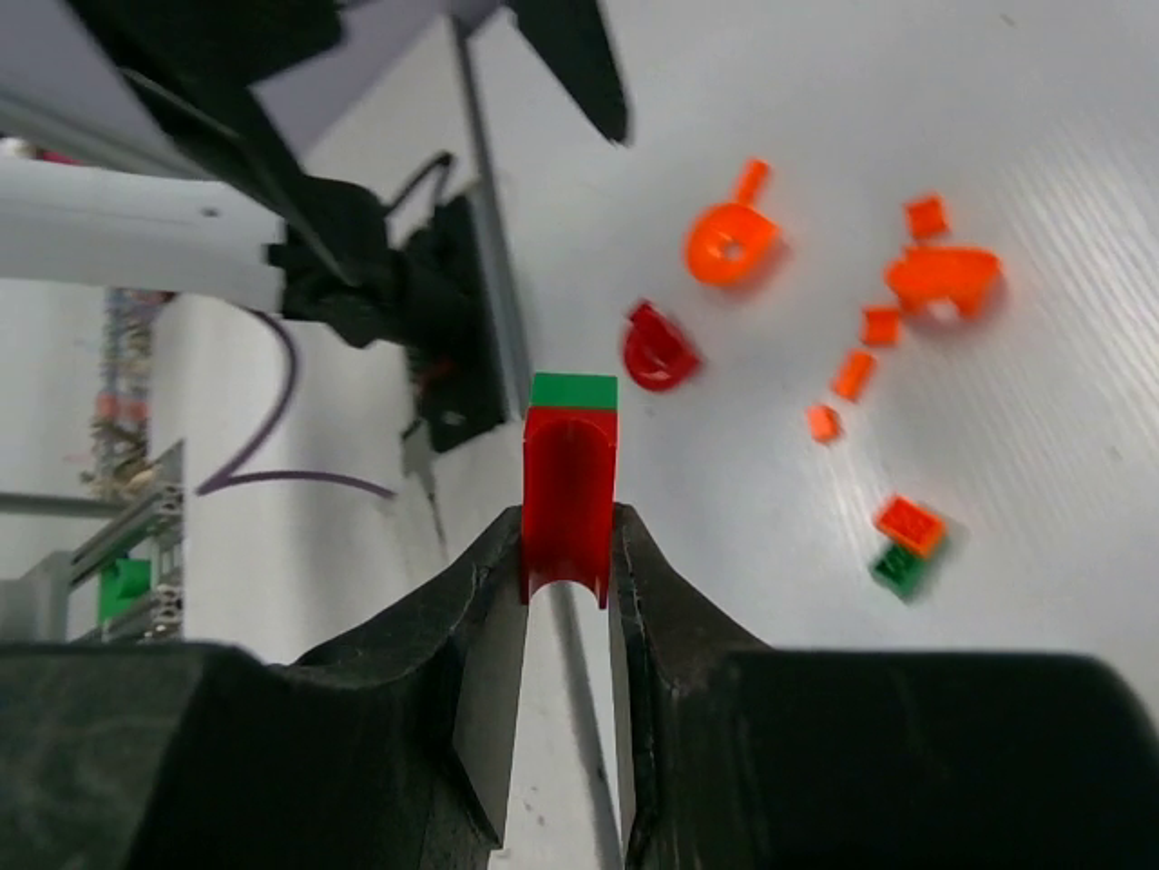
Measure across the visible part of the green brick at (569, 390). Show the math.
True size ≈ 1.5 cm
Edges: (533, 389), (616, 393)
Size in pixels = sqrt((616 - 533)^2 + (393 - 389)^2) = 83 px
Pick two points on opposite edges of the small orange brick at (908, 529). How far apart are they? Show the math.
True size ≈ 1.9 cm
Edges: (900, 545), (922, 507)
Size in pixels = sqrt((922 - 900)^2 + (545 - 507)^2) = 44 px
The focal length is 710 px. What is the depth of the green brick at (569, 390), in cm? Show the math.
Distance from the camera = focal length * true size / size in pixels = 710 * 1.5 / 83 = 12.8 cm
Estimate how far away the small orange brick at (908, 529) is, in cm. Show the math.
Distance from the camera = focal length * true size / size in pixels = 710 * 1.9 / 44 = 30.7 cm
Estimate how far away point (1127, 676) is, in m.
0.261
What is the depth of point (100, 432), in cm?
189.0
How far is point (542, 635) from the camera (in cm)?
10.0
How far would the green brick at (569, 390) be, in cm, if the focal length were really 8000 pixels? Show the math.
Distance from the camera = focal length * true size / size in pixels = 8000 * 1.5 / 83 = 144.6 cm
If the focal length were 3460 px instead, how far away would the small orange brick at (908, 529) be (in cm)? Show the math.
Distance from the camera = focal length * true size / size in pixels = 3460 * 1.9 / 44 = 149.4 cm
